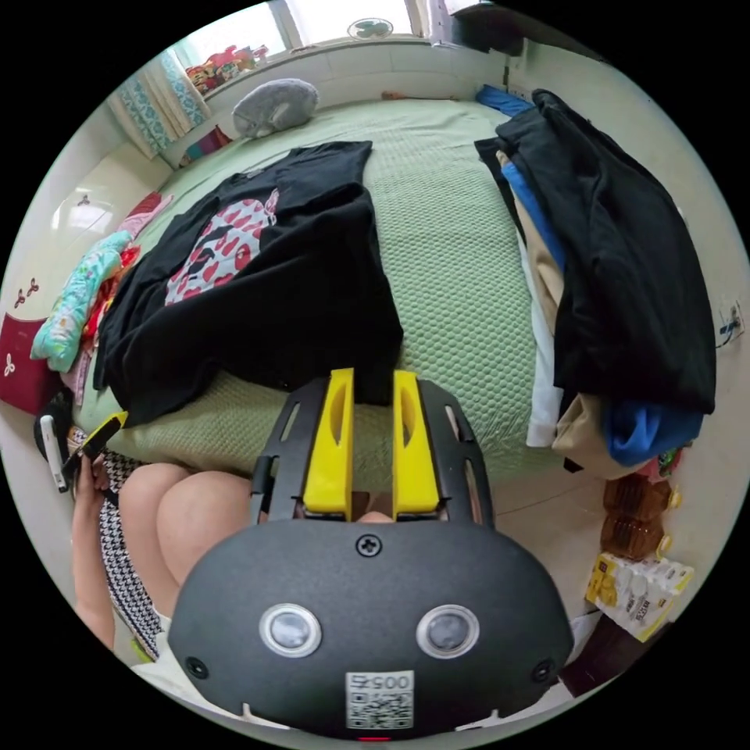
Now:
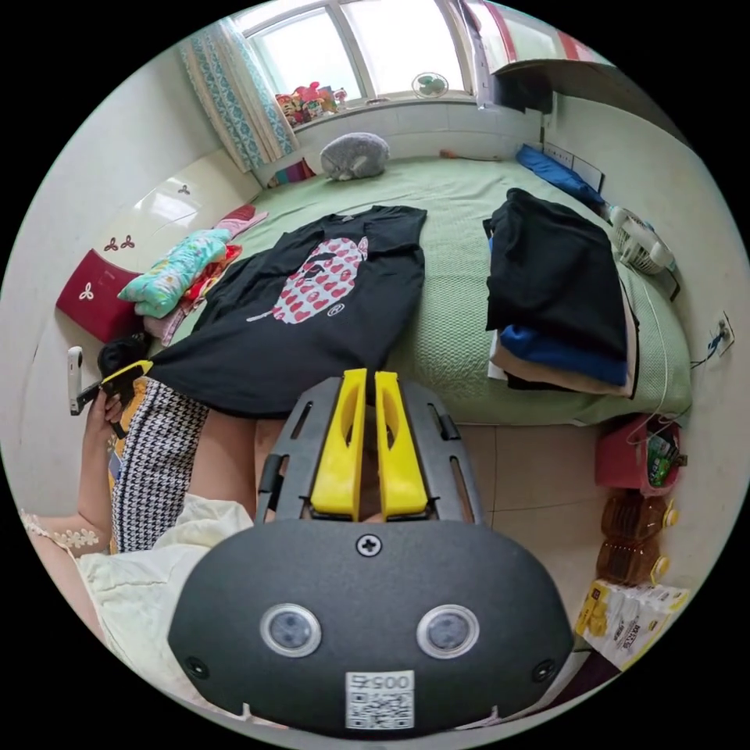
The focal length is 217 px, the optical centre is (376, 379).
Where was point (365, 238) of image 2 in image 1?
[275, 191]
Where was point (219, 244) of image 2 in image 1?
[111, 255]
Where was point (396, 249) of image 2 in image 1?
[323, 197]
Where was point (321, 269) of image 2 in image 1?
[211, 255]
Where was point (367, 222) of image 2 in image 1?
[281, 169]
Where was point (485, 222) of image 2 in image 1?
[482, 144]
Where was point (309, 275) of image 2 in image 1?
[195, 268]
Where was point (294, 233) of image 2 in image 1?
[187, 212]
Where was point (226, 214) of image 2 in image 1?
[130, 211]
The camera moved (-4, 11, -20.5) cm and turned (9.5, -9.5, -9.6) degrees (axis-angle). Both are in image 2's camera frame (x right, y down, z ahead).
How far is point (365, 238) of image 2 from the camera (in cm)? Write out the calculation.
Same point in image 1: (275, 191)
Lens distortion: too large to triangulate
Depth by eye ≈ 55.0 cm
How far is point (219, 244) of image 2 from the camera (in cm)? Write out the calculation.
Same point in image 1: (111, 255)
Lens distortion: too large to triangulate
Depth by eye ≈ 68.4 cm
